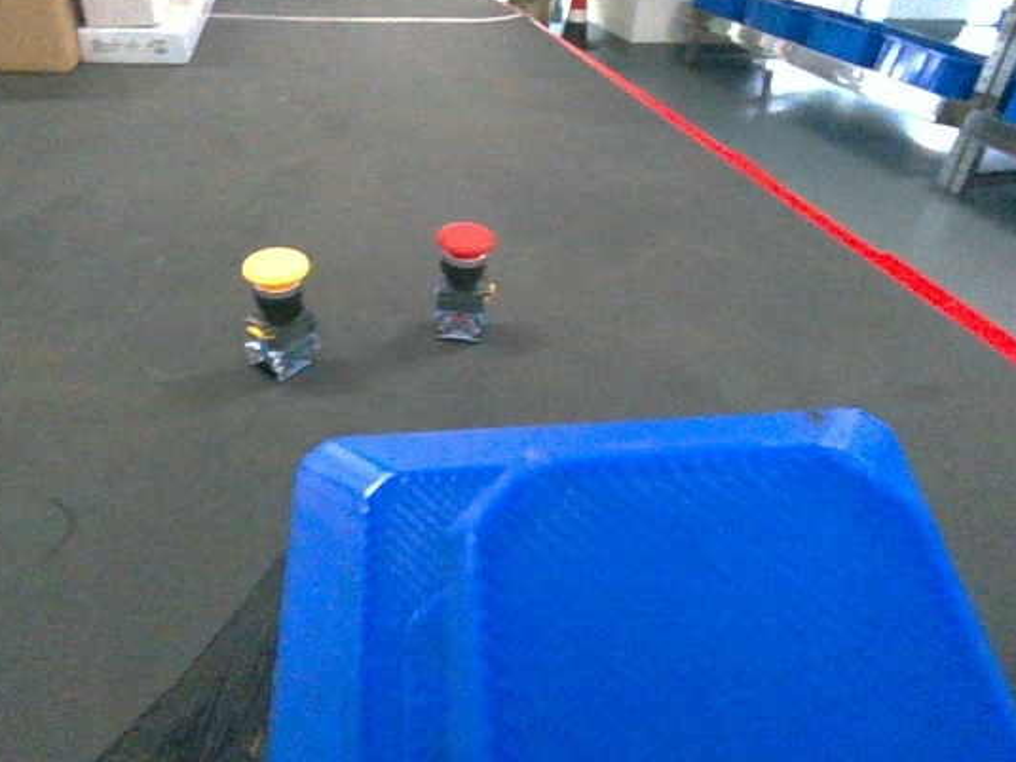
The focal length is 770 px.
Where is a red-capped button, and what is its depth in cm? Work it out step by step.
Pixel: (468, 278)
Edges: (462, 342), (468, 221)
Size in pixels = sqrt((468 - 462)^2 + (342 - 221)^2) = 121 px
True size ≈ 8.6 cm
Distance = focal length * true size / size in pixels = 770 * 8.6 / 121 = 54.7 cm
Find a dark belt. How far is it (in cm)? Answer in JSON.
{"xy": [95, 422], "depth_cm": 45.8}
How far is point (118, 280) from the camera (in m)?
0.60
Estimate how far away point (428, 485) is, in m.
0.08
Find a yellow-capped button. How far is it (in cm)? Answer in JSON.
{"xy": [278, 308], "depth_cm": 47.5}
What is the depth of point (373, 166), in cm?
83.3
